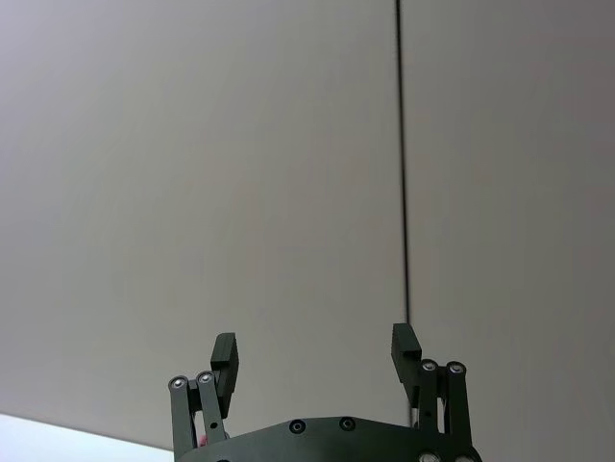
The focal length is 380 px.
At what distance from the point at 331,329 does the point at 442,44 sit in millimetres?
260

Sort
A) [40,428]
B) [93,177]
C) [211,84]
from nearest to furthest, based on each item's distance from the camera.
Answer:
[211,84]
[93,177]
[40,428]

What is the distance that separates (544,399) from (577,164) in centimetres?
19.5

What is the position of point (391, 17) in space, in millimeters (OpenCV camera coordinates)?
(64, -160, 281)

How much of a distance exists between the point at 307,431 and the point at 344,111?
254 mm

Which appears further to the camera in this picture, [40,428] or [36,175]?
[40,428]

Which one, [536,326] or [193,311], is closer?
[536,326]

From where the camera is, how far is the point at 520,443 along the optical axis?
13.00 inches

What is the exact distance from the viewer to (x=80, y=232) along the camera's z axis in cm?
44.7

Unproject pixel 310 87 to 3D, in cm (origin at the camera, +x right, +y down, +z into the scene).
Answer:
(0.5, -12.0, 31.4)

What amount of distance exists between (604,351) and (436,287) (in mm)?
131

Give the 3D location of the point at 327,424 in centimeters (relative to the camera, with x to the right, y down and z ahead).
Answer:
(0.7, 5.9, 11.5)

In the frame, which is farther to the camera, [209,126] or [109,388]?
[109,388]

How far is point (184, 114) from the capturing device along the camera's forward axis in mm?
360

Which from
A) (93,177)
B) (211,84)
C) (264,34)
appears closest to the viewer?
(264,34)

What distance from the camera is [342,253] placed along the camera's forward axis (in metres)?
0.342

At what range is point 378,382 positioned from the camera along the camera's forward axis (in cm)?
36.4

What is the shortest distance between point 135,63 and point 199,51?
2.90 inches

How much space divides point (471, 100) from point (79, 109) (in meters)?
0.384

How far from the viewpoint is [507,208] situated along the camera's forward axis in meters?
0.286

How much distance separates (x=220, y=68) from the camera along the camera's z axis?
1.103 feet

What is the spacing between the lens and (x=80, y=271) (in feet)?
1.523

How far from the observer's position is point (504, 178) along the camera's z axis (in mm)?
282
